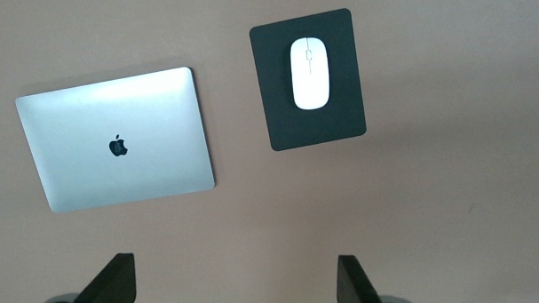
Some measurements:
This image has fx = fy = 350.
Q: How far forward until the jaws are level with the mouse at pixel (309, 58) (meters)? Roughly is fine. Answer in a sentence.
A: Counting only the direction the gripper points, the mouse at pixel (309, 58) is ahead of the jaw tips by 0.38 m.
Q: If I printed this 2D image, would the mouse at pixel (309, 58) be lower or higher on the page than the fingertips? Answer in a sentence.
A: In the 2D image, the mouse at pixel (309, 58) appears higher than the fingertips.
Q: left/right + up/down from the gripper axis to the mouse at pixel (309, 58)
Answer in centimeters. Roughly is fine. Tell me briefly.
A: You'd move 9 cm right and 16 cm up.
